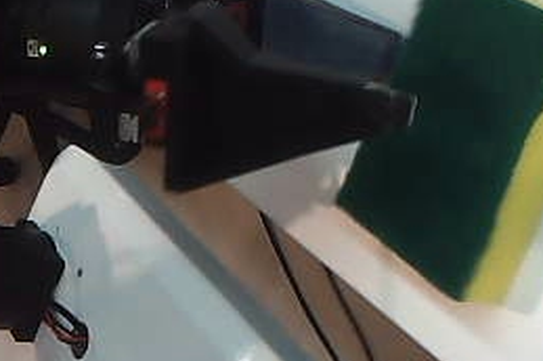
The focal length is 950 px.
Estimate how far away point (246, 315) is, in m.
0.456
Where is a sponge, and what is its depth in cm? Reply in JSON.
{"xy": [508, 76], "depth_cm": 32.2}
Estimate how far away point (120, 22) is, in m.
0.311
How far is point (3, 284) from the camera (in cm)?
53.8
